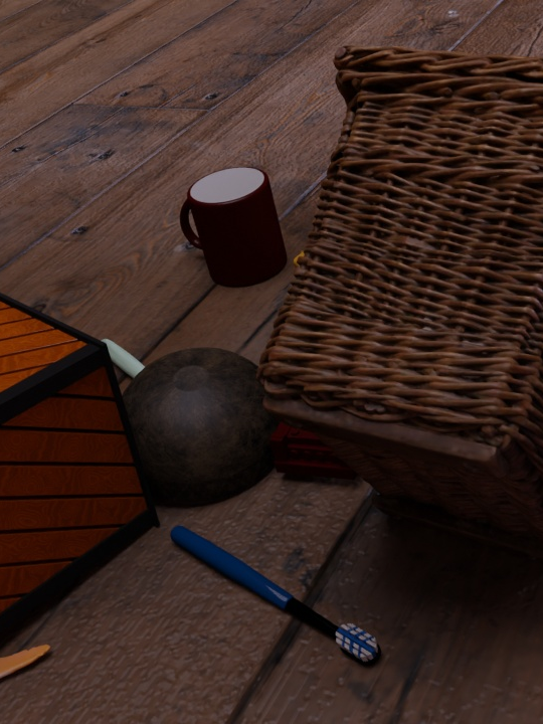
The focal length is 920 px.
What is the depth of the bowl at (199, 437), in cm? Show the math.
Opposite edges: (198, 347), (198, 506)
Real size across the view: about 10.8 cm
Apparent size = 506 - 347 = 159 px
Depth = focal length * real size / apparent size = 920 * 10.8 / 159 = 62.5 cm
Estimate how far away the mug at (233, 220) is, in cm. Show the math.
Opposite edges: (218, 171), (245, 286)
Real size across the view: about 10.8 cm
Apparent size = sqrt((245 - 218)^2 + (286 - 171)^2) = 118 px
Depth = focal length * real size / apparent size = 920 * 10.8 / 118 = 84.2 cm
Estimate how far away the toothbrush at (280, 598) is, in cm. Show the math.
Opposite edges: (175, 526), (379, 658)
Real size across the view: about 14.1 cm
Apparent size = sqrt((379 - 175)^2 + (658 - 526)^2) = 243 px
Depth = focal length * real size / apparent size = 920 * 14.1 / 243 = 53.4 cm
